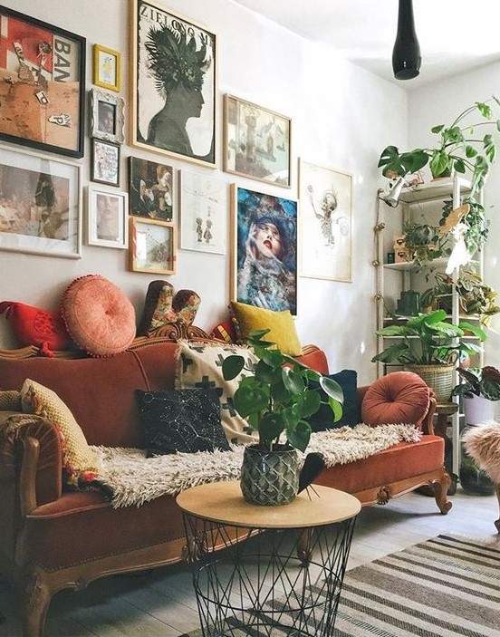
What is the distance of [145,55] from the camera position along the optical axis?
3082 mm

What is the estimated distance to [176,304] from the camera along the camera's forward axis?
310cm

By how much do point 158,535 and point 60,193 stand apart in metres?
1.57

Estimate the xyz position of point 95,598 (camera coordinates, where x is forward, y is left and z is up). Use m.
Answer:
(2.17, 0.55, -0.99)

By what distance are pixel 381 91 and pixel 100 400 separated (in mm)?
3304

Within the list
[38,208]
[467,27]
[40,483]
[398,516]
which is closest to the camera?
[40,483]

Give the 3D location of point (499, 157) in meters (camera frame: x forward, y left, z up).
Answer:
(4.27, -1.75, 1.13)

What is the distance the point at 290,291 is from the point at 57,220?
5.08ft

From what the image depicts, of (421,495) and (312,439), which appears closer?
(312,439)

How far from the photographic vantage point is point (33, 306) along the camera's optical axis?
2.66 metres

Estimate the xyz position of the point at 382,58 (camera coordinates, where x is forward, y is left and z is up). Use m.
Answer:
(4.28, -0.93, 1.82)

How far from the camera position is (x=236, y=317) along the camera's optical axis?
3365 millimetres

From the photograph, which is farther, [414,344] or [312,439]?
[414,344]

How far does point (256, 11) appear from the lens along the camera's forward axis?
3668 mm

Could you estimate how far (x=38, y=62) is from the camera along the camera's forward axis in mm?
2691

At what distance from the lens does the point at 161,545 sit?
2.03m

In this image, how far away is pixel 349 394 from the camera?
11.2 ft

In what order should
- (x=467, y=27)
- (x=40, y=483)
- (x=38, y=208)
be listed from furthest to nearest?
(x=467, y=27) → (x=38, y=208) → (x=40, y=483)

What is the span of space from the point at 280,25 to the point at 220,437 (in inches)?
104

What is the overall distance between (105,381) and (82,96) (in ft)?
4.34

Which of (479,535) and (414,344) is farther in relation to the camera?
(414,344)

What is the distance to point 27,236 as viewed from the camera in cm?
262

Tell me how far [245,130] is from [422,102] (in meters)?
1.87
